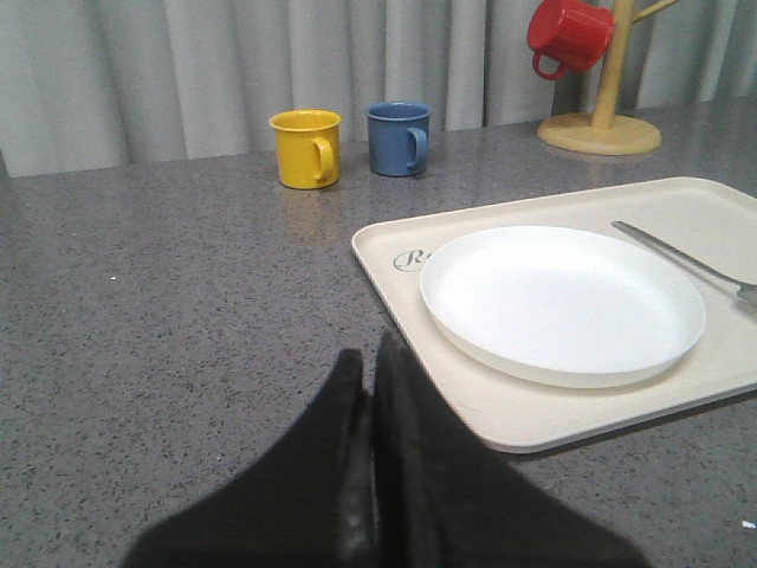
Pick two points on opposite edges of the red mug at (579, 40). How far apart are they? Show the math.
Physical size ≈ 9.0 cm
Edges: (528, 40), (609, 40)
Size in pixels = 609 − 528 = 81 px
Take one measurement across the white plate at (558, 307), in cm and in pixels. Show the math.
Physical size ≈ 17.7 cm
Edges: (421, 285), (702, 328)
Size in pixels = √((702 − 421)² + (328 − 285)²) = 284 px
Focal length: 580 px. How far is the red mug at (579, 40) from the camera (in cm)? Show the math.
Depth = focal length × physical size / size in pixels = 580 × 9.0 / 81 = 64.4 cm
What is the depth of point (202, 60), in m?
0.68
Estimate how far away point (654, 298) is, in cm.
40.5
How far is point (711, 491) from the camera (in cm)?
27.4
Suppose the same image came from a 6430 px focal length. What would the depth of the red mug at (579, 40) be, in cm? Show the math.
Depth = focal length × physical size / size in pixels = 6430 × 9.0 / 81 = 714.4 cm
